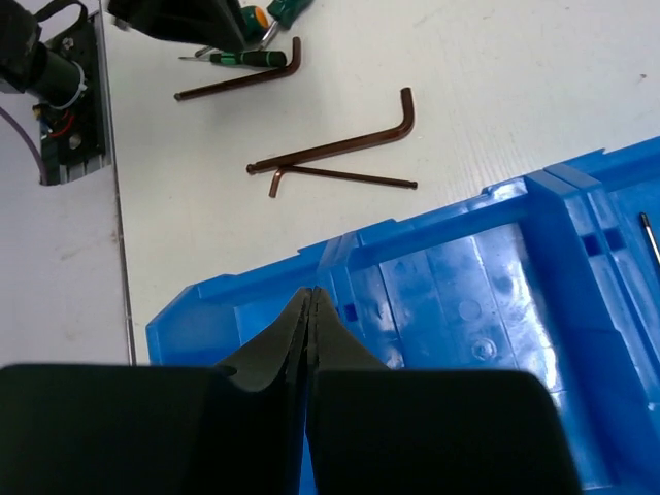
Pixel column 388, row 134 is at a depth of 37.5 cm.
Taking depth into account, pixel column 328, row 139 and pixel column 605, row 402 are 31.3 cm apart.
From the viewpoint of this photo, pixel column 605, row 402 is 26.3 cm away.
